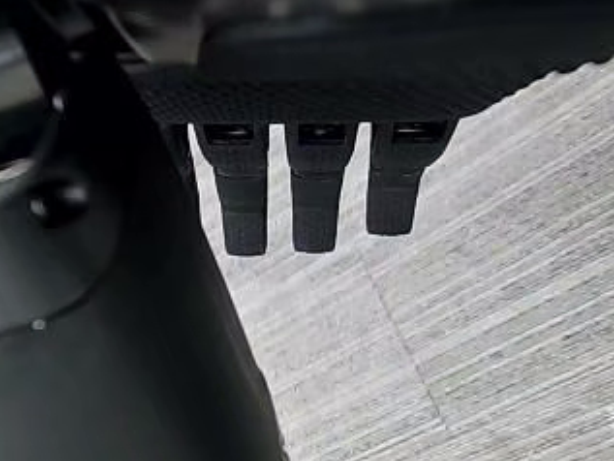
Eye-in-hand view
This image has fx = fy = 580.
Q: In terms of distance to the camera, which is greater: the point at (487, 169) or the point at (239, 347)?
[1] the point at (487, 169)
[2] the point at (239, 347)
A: 1
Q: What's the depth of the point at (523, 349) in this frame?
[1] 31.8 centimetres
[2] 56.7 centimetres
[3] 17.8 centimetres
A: 2
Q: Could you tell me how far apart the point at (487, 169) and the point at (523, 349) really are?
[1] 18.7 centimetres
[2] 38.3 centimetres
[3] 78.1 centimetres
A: 1
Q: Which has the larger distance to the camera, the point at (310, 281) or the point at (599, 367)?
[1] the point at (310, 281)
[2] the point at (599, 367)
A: 1
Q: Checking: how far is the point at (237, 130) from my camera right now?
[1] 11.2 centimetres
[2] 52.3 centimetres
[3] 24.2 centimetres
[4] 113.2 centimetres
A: 1
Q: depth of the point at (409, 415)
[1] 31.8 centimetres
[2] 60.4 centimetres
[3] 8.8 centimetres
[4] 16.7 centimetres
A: 2
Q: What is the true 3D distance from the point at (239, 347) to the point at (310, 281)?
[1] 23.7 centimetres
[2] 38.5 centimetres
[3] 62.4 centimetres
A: 3
